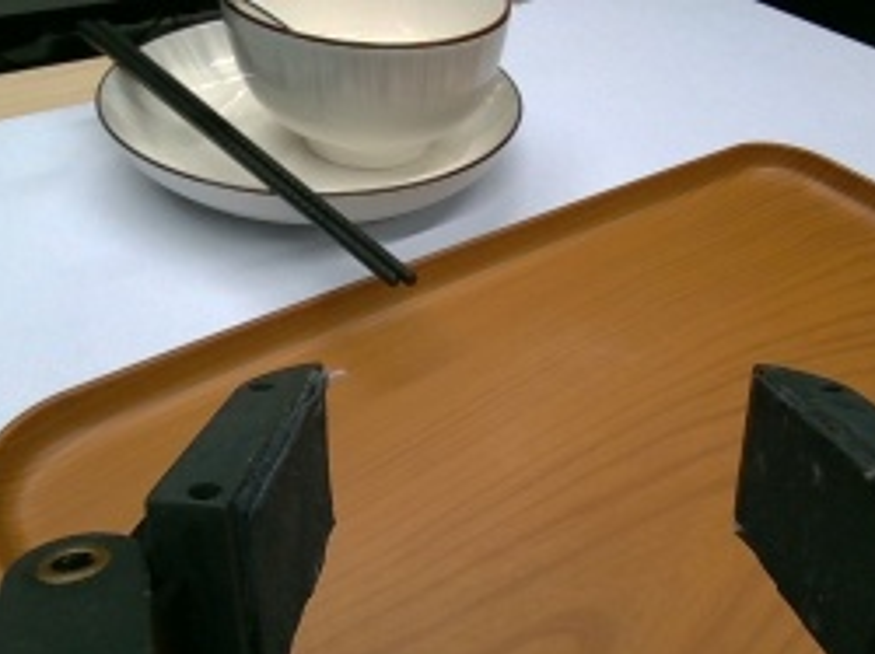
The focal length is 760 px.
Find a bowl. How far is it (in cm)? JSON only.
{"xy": [365, 71], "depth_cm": 27.1}
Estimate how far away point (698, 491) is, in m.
0.227
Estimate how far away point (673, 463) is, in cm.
23.3
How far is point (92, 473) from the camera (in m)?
0.208
